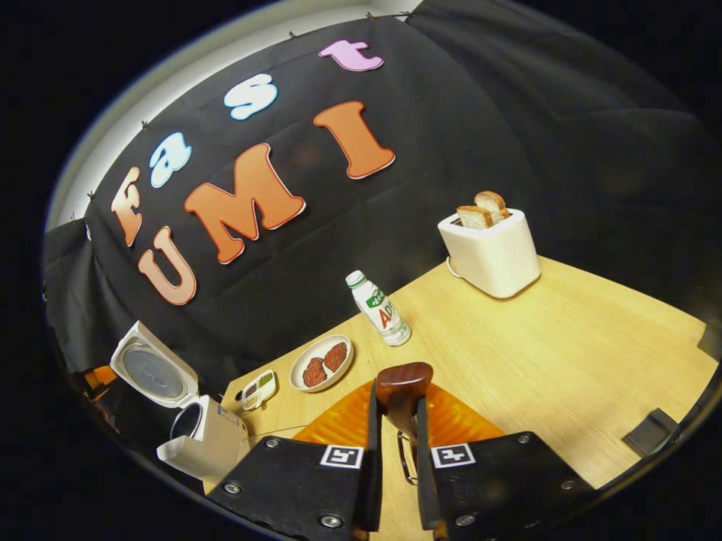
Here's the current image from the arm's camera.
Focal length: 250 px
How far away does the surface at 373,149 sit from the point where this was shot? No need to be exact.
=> 652 mm.
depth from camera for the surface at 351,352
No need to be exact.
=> 533 mm.
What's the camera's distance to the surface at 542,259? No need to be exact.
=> 436 mm.
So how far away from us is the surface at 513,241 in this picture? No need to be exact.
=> 346 mm.
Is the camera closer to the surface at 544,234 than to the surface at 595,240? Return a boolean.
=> False
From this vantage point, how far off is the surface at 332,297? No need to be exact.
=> 818 mm.
